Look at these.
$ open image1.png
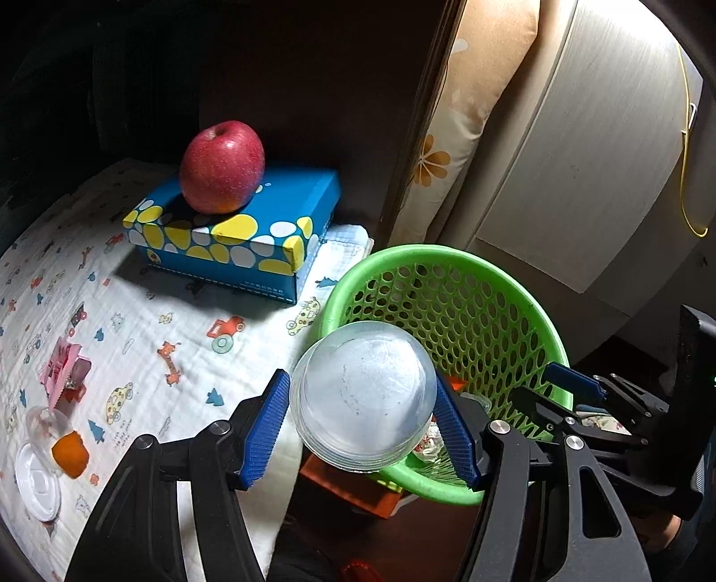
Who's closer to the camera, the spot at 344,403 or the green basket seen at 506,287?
The spot at 344,403

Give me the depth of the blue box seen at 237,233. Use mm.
Approx. 217 mm

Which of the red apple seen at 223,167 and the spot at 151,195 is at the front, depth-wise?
The red apple seen at 223,167

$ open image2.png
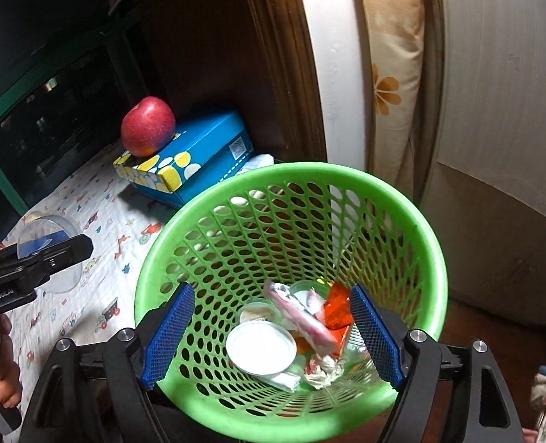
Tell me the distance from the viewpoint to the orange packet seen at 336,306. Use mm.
Approx. 321 mm

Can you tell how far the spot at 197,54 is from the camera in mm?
Approx. 299 mm

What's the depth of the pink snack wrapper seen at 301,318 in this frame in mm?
Approx. 280 mm

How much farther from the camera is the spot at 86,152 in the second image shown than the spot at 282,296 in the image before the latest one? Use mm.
399 mm

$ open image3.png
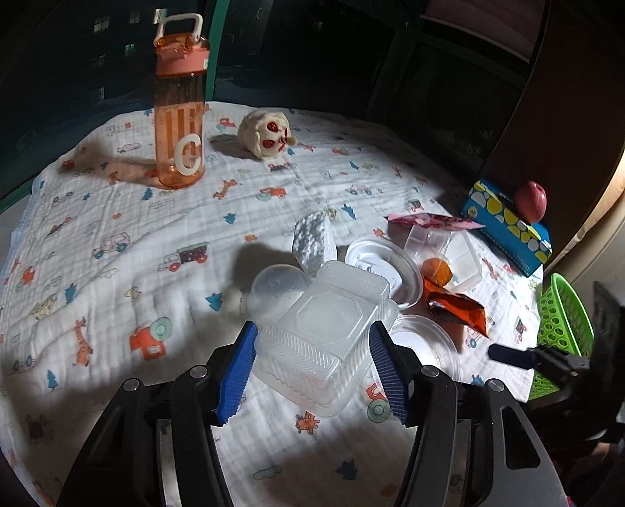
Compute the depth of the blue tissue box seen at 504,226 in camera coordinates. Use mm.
Approx. 363 mm

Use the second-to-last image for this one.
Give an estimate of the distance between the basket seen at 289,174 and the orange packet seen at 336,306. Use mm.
Approx. 196 mm

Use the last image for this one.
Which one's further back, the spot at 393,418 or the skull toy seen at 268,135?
The skull toy seen at 268,135

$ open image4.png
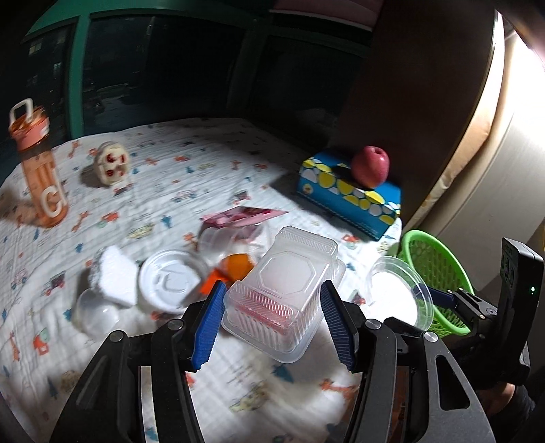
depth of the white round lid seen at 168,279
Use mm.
Approx. 245 mm

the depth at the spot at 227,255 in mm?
Approx. 306 mm

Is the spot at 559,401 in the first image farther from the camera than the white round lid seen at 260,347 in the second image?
No

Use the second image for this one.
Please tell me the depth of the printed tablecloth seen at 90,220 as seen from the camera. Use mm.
Approx. 426 mm

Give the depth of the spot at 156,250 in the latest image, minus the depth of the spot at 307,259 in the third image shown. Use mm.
86 mm

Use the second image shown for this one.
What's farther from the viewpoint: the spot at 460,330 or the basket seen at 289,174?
The spot at 460,330

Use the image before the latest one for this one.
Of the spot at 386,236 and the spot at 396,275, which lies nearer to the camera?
The spot at 396,275

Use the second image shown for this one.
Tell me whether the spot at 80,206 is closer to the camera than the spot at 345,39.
No

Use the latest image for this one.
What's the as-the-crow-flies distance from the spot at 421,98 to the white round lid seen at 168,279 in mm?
Approx. 621 mm

